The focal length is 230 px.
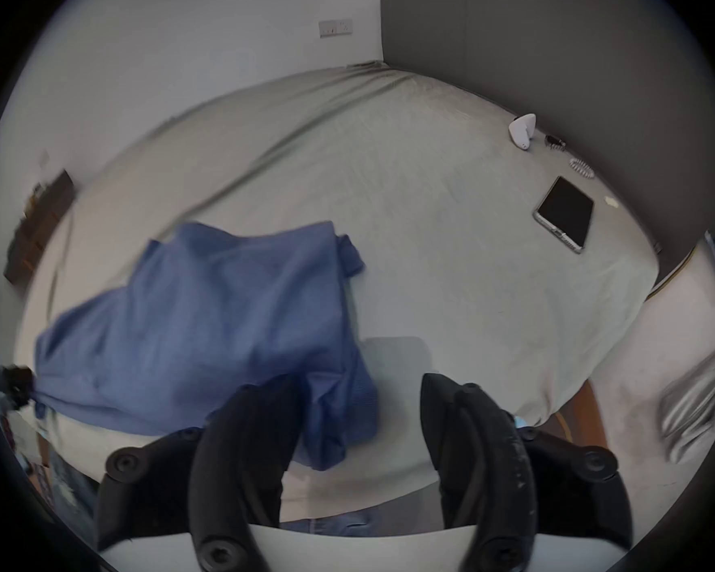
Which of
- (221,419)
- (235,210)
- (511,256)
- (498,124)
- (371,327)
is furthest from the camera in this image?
(498,124)

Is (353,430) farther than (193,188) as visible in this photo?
No

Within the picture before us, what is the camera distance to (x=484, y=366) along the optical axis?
0.432 feet

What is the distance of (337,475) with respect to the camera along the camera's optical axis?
0.104 meters

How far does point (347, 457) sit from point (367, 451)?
12 millimetres

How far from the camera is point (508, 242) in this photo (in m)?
0.182

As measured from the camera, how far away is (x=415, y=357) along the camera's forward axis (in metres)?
0.139

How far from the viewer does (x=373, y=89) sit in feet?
1.425

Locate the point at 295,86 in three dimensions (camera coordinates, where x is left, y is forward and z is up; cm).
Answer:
(19.8, 50.7, 60.3)

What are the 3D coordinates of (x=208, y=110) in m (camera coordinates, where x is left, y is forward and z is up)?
(0.497, 0.497, 0.562)

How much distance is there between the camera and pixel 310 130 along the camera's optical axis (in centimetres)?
30.7

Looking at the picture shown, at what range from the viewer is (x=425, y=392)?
0.439 feet

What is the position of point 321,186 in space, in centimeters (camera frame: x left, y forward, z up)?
(3.9, 22.8, 10.5)

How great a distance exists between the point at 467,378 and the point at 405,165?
234mm

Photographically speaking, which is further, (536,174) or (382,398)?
(536,174)

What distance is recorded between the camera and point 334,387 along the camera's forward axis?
0.149 metres

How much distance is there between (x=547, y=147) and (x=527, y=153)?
105 mm

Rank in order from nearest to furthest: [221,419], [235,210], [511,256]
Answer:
[221,419] → [511,256] → [235,210]

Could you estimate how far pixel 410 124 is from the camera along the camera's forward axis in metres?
0.312

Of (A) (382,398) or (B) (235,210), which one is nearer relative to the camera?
(A) (382,398)

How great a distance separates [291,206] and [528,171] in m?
0.329

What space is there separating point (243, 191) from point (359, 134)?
187 millimetres

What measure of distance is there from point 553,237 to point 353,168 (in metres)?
0.239
